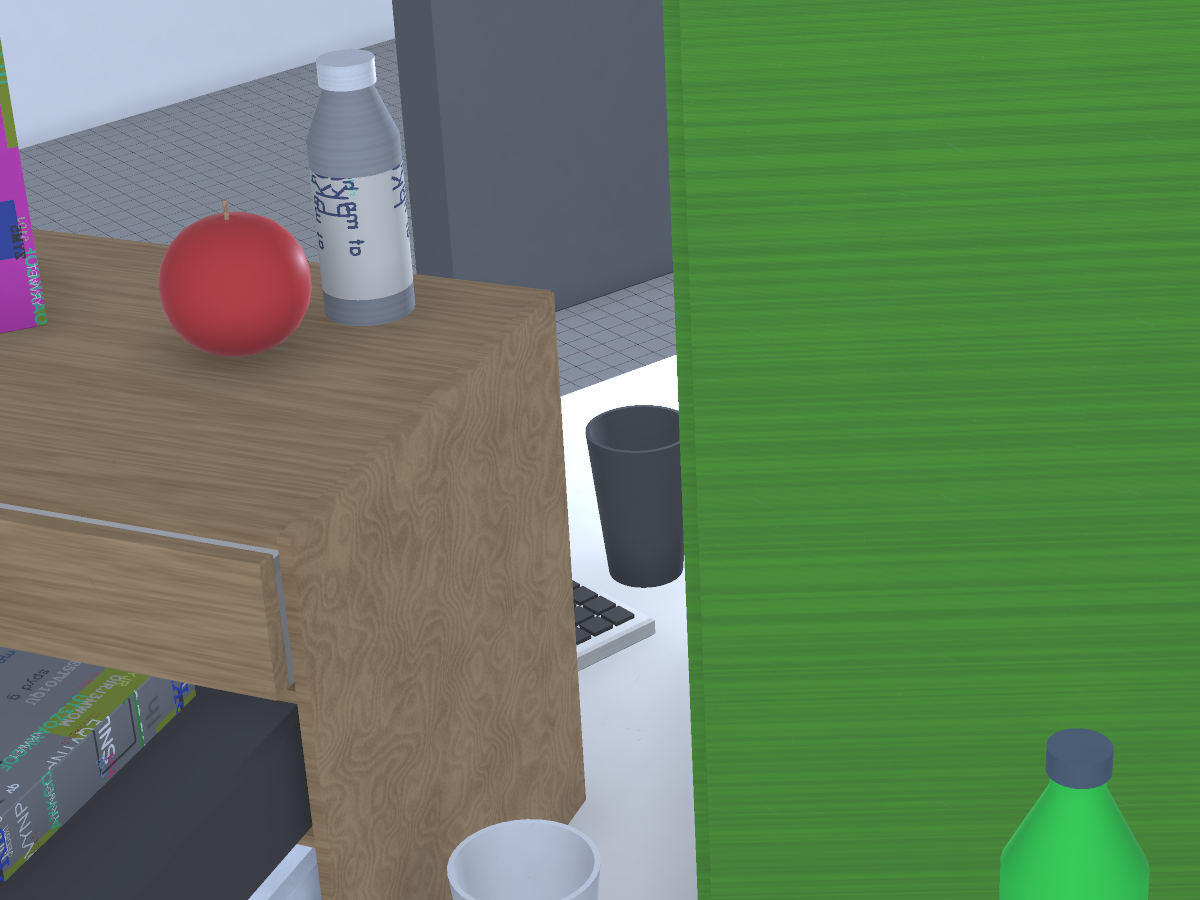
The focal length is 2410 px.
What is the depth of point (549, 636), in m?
1.366
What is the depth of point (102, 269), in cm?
137.1
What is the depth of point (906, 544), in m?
1.177
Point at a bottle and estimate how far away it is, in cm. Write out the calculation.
Location: (358, 196)
Edges: (344, 50), (372, 325)
Size in pixels = sqrt((372 - 344)^2 + (325 - 50)^2) = 276 px
Actual size ≈ 14.5 cm
Distance = focal length * actual size / size in pixels = 2410 * 14.5 / 276 = 126.6 cm
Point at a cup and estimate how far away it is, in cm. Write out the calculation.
Location: (639, 492)
Edges: (631, 406), (638, 587)
Size in pixels = sqrt((638 - 631)^2 + (587 - 406)^2) = 181 px
Actual size ≈ 12.6 cm
Distance = focal length * actual size / size in pixels = 2410 * 12.6 / 181 = 167.8 cm
